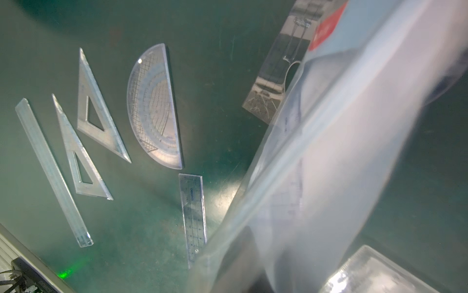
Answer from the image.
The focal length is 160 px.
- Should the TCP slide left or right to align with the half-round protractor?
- To bring the tool in line with the half-round protractor, nudge it left.
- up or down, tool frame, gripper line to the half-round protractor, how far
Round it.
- In the gripper's frame, the half-round protractor sits relative to its pointing line, up or down, at 5 centimeters up.
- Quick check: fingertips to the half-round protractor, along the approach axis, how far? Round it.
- Moving straight along its axis, the tool tip reaches the level of the half-round protractor after 10 centimeters.
